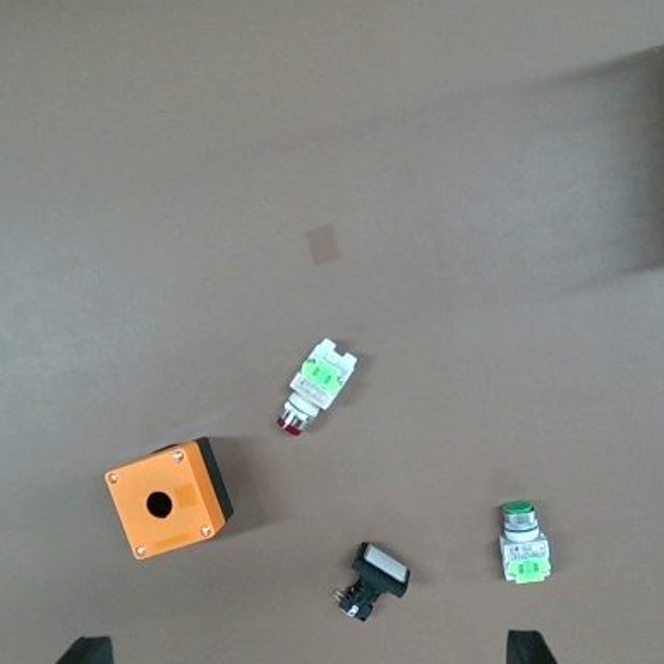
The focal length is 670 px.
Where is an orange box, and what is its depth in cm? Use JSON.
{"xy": [170, 496], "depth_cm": 53.4}
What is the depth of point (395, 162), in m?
0.551
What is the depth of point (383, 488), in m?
0.581
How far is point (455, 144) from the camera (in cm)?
54.6
